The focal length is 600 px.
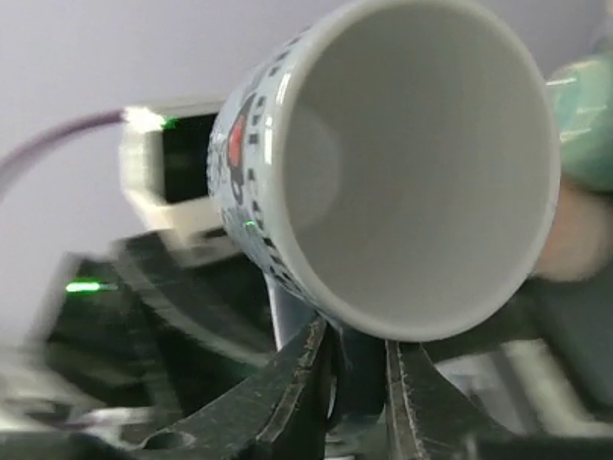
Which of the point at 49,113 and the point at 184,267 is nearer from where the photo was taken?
the point at 184,267

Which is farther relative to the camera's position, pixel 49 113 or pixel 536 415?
pixel 49 113

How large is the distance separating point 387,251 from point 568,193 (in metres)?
0.38

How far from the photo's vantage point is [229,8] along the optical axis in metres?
0.60

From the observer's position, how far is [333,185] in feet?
0.57

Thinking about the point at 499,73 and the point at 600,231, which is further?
the point at 600,231

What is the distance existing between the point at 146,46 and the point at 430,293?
55.0 cm

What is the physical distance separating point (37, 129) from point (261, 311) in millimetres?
485

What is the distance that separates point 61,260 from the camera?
2.397ft

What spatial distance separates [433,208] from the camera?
0.15 m

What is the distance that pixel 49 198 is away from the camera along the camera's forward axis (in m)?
0.69

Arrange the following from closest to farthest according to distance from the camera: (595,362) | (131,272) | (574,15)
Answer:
(131,272) → (595,362) → (574,15)

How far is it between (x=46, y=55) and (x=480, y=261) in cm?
59.4

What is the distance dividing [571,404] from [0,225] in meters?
0.62

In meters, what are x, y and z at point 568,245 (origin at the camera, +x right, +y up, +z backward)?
(0.219, -0.012, -0.479)

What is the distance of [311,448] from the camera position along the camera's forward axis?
0.10 m

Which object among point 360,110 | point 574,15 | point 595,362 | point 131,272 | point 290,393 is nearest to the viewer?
point 290,393

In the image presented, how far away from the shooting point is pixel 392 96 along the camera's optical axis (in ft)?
0.49

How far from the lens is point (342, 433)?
13.4cm

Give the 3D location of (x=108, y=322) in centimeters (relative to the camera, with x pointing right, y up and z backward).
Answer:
(-9.6, -4.6, -30.5)

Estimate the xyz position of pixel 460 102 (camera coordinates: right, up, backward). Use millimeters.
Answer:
(37, 31, -143)

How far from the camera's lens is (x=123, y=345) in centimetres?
30.5
